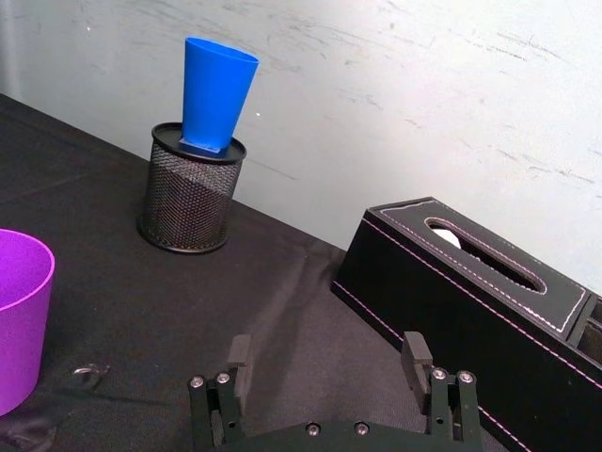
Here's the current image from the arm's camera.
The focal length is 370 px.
Q1. So how far away from us is the surface at (417, 177) in this picture? In cm, please. Just the number.
A1. 64.2

Q2. If you stretched a string from the surface at (476, 81) straight to the surface at (417, 177), how long would it be? In cm, please. Just the number.
A2. 17.2

Q3. Could you estimate how far the surface at (406, 189) is from the camera? In cm, please. Just the number.
A3. 65.7

